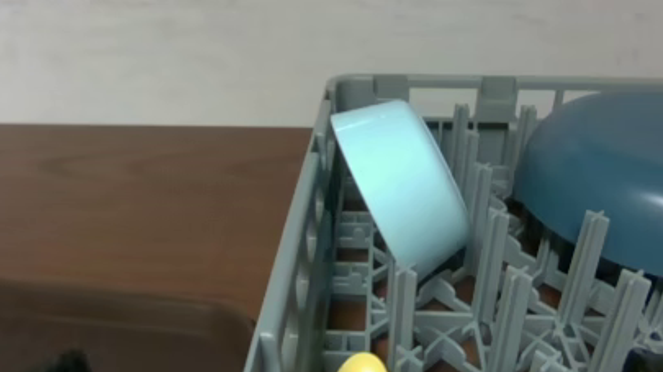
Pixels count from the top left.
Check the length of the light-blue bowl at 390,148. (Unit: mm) Roughly 99 mm at its longest.
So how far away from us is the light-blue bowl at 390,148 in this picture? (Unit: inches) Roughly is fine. Roughly 12 in from the viewpoint.
